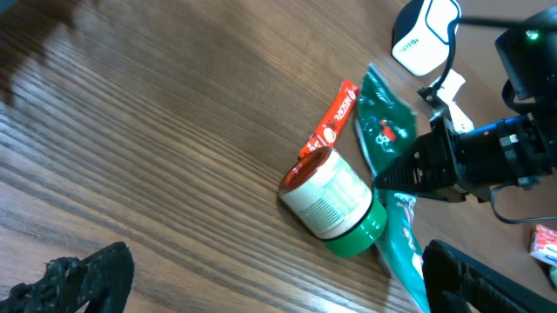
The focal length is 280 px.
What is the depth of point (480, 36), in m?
0.625
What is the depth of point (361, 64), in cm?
43.1
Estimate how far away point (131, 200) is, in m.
0.206
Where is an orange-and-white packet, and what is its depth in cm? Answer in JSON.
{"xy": [325, 134], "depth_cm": 32.3}
